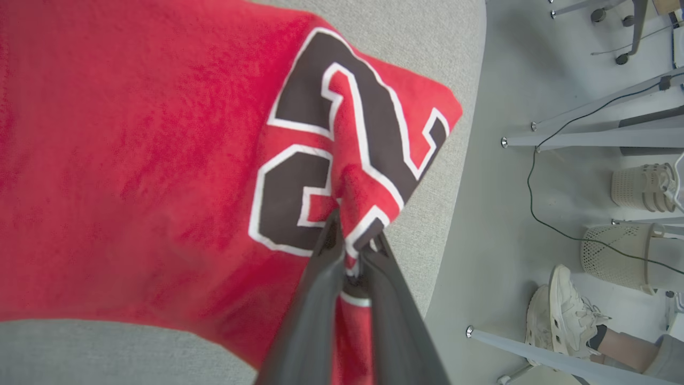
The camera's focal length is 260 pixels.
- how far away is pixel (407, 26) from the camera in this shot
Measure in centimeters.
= 22.1
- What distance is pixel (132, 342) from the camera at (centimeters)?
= 14.7
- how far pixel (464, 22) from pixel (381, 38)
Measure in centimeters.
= 12.4
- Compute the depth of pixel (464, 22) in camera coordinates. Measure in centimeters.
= 26.5
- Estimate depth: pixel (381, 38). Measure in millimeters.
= 207
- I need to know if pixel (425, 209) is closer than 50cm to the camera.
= Yes
